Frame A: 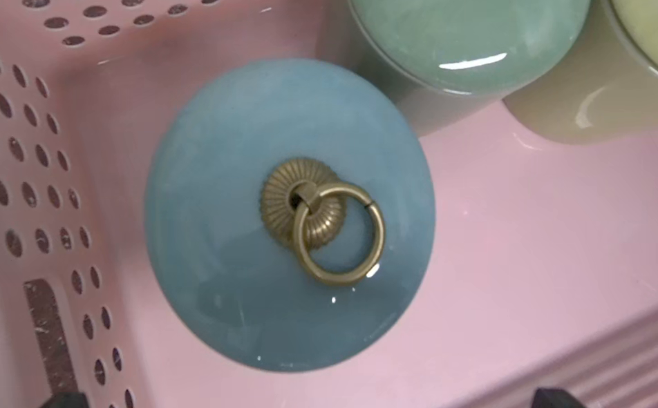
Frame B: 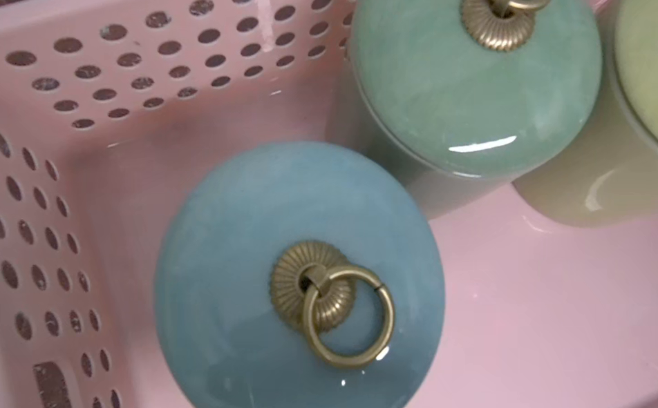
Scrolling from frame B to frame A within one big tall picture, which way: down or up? down
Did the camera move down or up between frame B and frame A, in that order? down
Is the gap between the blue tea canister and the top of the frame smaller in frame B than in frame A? no
